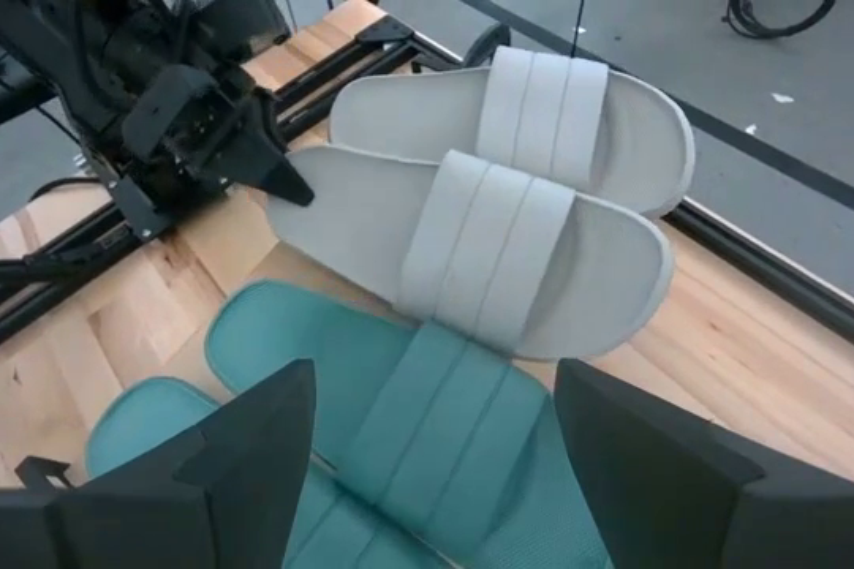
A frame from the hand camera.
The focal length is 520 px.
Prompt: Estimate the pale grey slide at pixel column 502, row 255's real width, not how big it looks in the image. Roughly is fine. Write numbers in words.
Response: ninety-three millimetres

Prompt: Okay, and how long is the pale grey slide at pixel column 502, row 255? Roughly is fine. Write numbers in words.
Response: two hundred twenty-nine millimetres

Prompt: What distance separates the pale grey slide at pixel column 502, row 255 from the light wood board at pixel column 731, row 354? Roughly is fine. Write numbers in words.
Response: three hundred one millimetres

